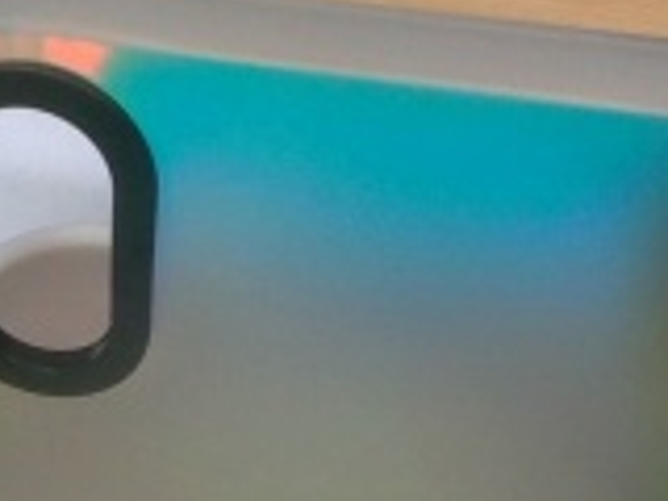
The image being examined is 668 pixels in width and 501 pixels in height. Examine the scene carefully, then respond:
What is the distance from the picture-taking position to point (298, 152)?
6.3 centimetres

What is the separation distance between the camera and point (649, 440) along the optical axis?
7.9 cm

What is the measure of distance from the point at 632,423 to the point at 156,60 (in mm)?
48

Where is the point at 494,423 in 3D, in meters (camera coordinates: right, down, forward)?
(0.013, 0.014, 0.078)

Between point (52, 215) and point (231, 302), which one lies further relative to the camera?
point (52, 215)

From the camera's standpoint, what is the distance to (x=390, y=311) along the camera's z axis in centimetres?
7.1

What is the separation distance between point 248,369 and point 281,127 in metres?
0.022

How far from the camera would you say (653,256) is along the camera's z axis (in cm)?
6.9

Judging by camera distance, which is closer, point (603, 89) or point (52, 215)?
point (603, 89)

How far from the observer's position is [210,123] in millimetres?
62

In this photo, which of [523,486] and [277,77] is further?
[523,486]

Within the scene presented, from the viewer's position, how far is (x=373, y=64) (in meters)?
0.061

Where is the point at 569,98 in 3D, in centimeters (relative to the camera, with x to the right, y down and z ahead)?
(1.5, -1.0, 6.2)

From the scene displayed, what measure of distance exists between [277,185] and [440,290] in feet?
0.049

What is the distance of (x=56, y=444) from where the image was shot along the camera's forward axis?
0.078 meters

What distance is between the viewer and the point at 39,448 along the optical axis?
0.078 meters

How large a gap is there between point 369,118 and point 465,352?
0.86 inches

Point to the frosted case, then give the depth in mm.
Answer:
(398, 369), 74 mm
